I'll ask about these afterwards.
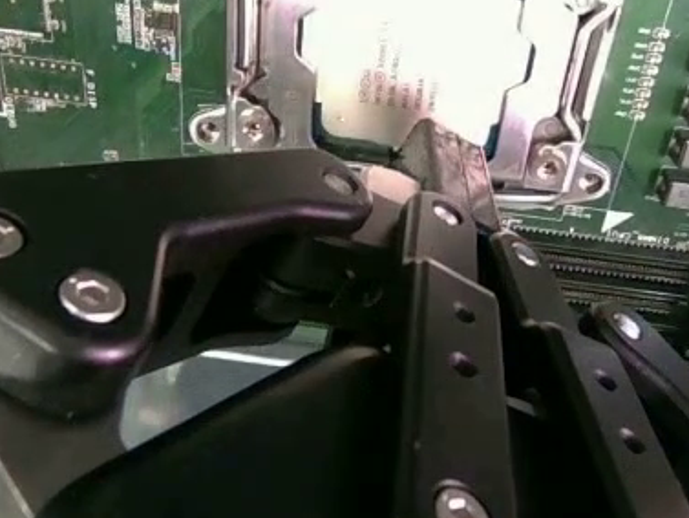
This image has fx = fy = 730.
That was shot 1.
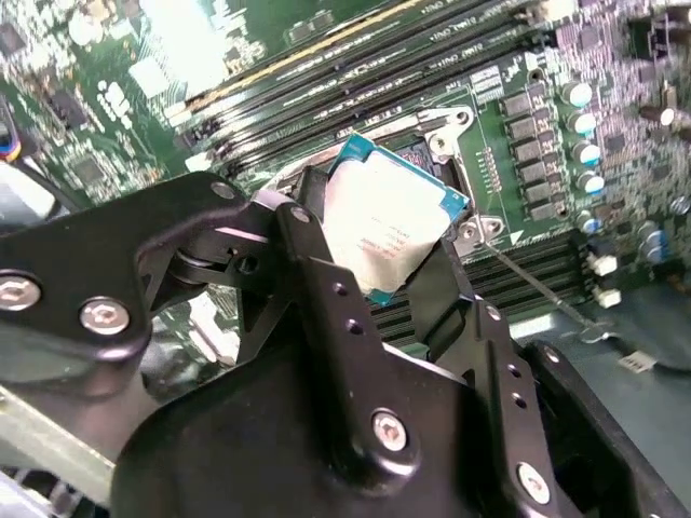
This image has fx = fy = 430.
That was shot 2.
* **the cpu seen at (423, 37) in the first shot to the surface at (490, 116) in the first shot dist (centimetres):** 2.4
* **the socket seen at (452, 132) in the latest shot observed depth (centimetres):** 18.3
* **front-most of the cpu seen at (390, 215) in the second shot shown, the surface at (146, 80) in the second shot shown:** cpu seen at (390, 215) in the second shot shown
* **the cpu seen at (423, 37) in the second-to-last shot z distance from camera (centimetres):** 15.2
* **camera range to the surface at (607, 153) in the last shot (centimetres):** 18.7
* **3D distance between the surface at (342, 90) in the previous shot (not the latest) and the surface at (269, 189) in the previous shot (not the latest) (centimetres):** 6.6
